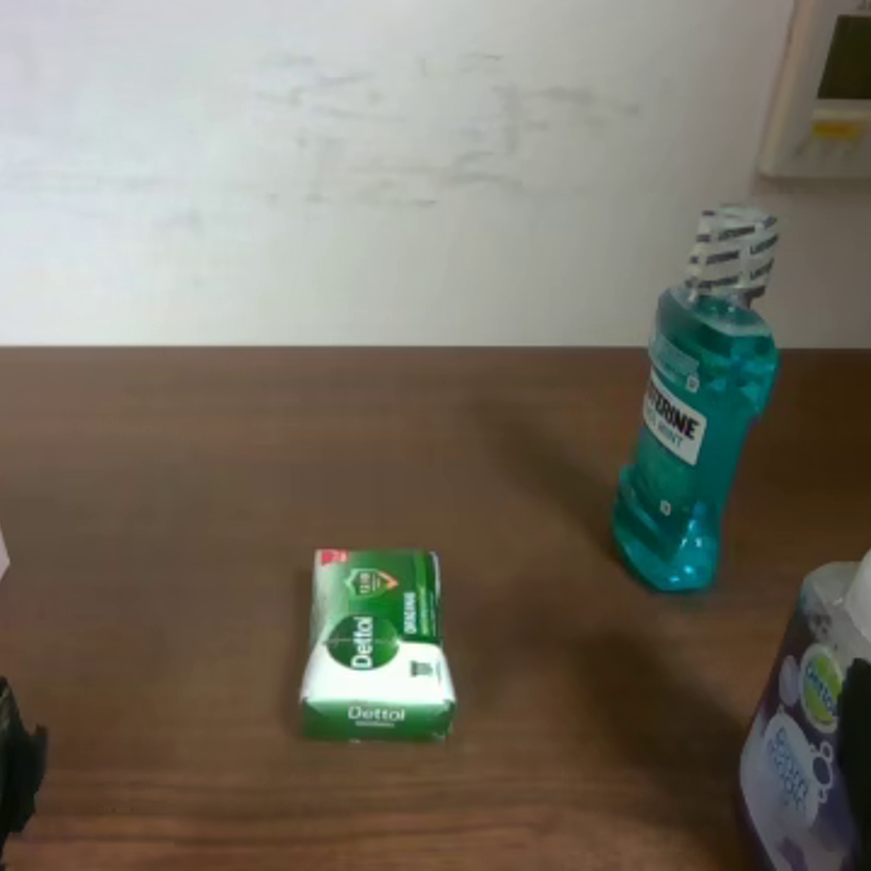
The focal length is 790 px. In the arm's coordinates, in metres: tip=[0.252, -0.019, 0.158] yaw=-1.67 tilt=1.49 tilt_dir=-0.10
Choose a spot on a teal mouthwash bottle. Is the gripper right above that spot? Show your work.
Teal mouthwash bottle: at (710, 347)
Going straight down, the gripper lands: below the image
Error right in the image: about 0.132 m
Error up in the image: about 0.241 m
Image right, in the arm's axes = (cos(yaw), sin(yaw)) = (cos(-1.67), sin(-1.67)) = (-0.099, -0.995)
Image up, in the arm's axes = (-sin(yaw), cos(yaw)) = (0.995, -0.099)
Move = error right * image right + error up * image up = 0.132 * (-0.099, -0.995) + 0.241 * (0.995, -0.099) = (0.227, -0.155) m
Target = tip + move = (0.252, -0.019) + (0.227, -0.155) = (0.479, -0.174) m
Length of the move = sqrt(0.227^2 + (-0.155)^2) = 0.275 m
Lined up (within 0.02 m)? 0.275 >= 0.02, so no
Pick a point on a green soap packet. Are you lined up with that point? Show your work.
Green soap packet: at (376, 693)
Going straight down, the gripper lands: below the image
Error right in the image: about -0.004 m
Error up in the image: about 0.138 m
Image right, in the arm's axes = (cos(yaw), sin(yaw)) = (cos(-1.67), sin(-1.67)) = (-0.099, -0.995)
Image up, in the arm's axes = (-sin(yaw), cos(yaw)) = (0.995, -0.099)
Move = error right * image right + error up * image up = -0.004 * (-0.099, -0.995) + 0.138 * (0.995, -0.099) = (0.138, -0.010) m
Target = tip + move = (0.252, -0.019) + (0.138, -0.010) = (0.390, -0.029) m
Length of the move = sqrt(0.138^2 + (-0.010)^2) = 0.138 m
Lined up (within 0.02 m)? 0.138 >= 0.02, so no
